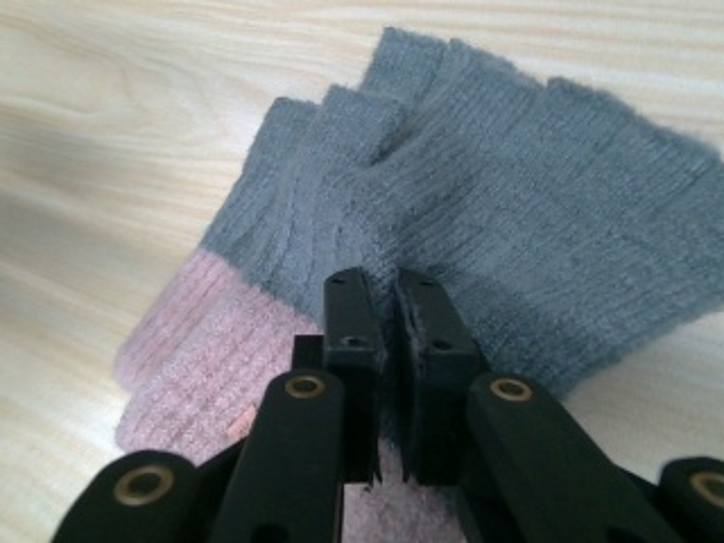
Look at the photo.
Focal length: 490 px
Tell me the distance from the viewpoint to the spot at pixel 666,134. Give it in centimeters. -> 12.7 centimeters
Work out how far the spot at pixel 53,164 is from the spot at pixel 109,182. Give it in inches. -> 1.4 inches
